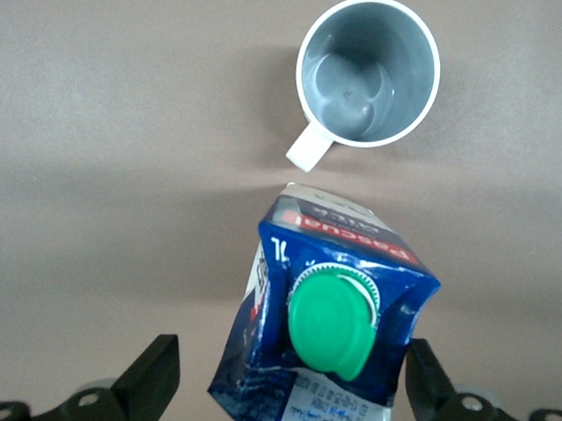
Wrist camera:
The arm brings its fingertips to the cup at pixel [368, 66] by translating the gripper 5.0 cm to the right, 16.5 cm up and 15.5 cm forward.
